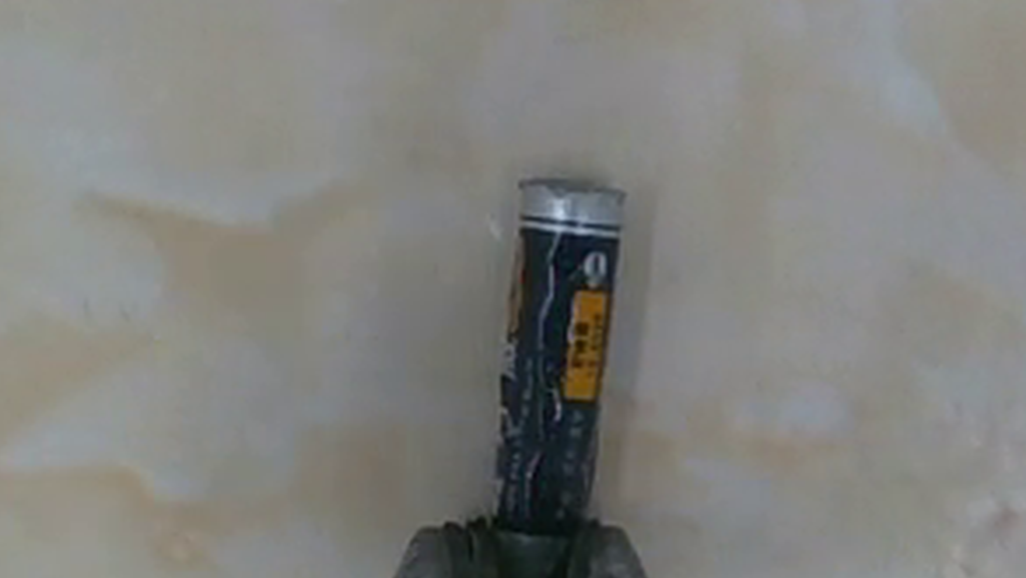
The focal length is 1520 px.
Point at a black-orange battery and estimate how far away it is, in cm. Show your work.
Position in the image: (558, 338)
Opposite edges: (536, 535), (575, 183)
Size in pixels = √((575 - 536)² + (535 - 183)²) = 354 px
True size ≈ 3.5 cm
Distance = focal length · true size / size in pixels = 1520 · 3.5 / 354 = 15.0 cm
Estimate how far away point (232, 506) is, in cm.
15.2
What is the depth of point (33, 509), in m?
0.15
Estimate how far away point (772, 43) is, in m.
0.15
